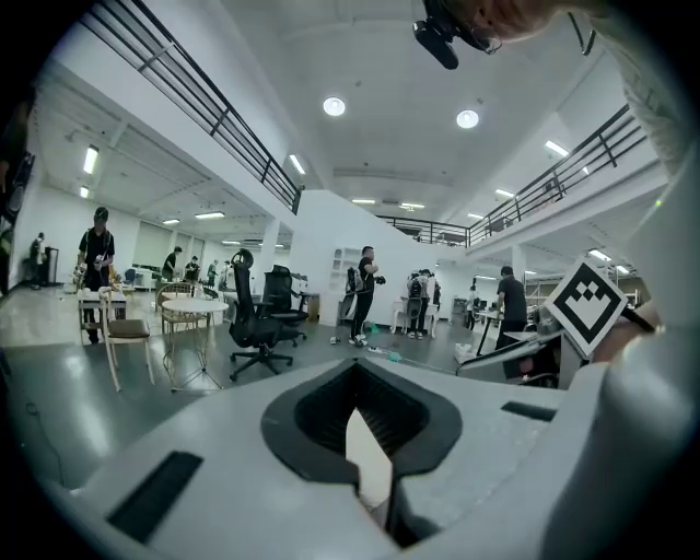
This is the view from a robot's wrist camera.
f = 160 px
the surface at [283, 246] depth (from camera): 623.2 cm
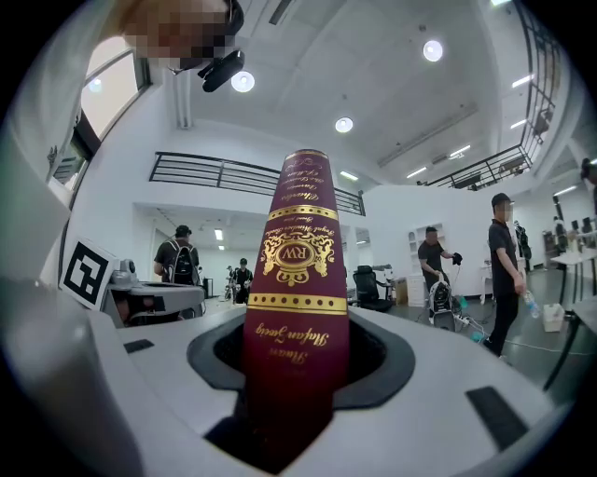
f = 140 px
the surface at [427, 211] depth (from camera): 278.2 cm
